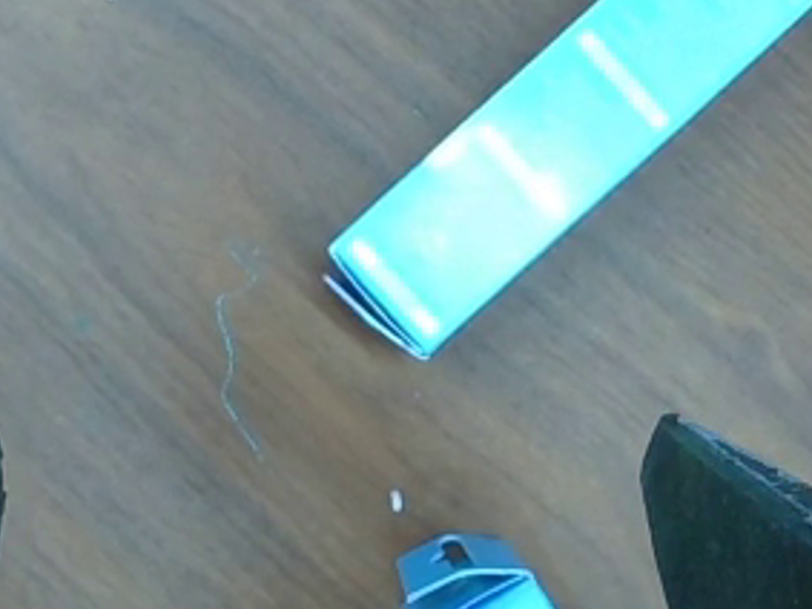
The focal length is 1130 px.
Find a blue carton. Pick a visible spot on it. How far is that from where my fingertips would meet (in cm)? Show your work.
Where the fingertips would meet: at (319, 447), depth ≈ 14.9 cm
Blue carton: at (598, 104), depth ≈ 24.7 cm
Ahead = object depth - fingertip depth = 24.7 - 14.9 = 9.8 cm
Right of the fingertips ≈ 6.0 cm
Down from the fingertips ≈ -6.3 cm
Distance = √(ahead² + right² + down²) = √(9.8² + 6.0² + (-6.3)²) = 13.1 cm
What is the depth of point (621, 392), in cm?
28.6
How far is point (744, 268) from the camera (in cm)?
28.5
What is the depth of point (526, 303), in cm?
28.5
